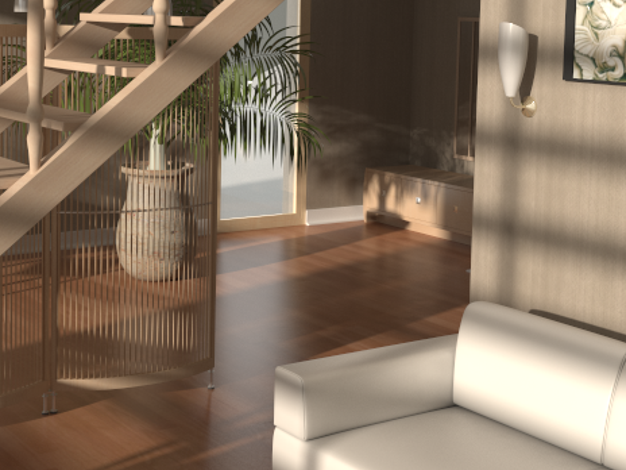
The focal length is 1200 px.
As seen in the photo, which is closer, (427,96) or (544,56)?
(544,56)

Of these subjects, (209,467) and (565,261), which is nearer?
(565,261)

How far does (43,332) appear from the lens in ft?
16.9

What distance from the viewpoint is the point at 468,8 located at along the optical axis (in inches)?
377

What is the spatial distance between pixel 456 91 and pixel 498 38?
5.45 metres

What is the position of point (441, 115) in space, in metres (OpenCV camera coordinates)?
(1.08, -1.00, 9.97)

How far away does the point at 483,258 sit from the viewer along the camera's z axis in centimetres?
473

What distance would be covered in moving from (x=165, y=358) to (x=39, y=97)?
8.48 ft

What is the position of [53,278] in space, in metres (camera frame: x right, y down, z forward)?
(-1.09, 0.18, 5.14)

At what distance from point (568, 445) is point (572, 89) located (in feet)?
4.22

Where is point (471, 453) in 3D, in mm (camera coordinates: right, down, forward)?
(485, 661, 3699)

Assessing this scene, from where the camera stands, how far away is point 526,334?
3.93m

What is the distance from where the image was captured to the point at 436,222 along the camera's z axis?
9262 mm

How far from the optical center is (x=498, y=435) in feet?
12.7

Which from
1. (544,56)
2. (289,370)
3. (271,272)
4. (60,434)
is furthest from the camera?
(271,272)

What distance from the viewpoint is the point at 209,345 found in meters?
5.54

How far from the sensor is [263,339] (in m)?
6.43

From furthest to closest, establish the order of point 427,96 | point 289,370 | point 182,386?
point 427,96, point 182,386, point 289,370

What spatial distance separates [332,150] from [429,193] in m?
1.03

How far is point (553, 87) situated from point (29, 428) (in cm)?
254

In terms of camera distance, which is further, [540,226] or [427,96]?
[427,96]

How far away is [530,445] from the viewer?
3.78 metres

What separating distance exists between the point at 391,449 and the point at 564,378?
1.90 feet
